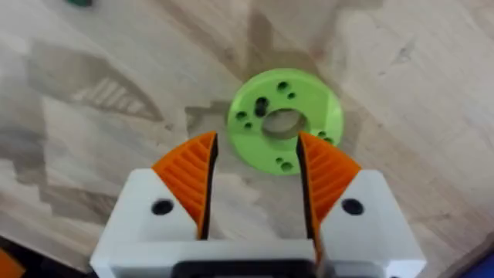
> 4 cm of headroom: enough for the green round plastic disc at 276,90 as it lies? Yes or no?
yes
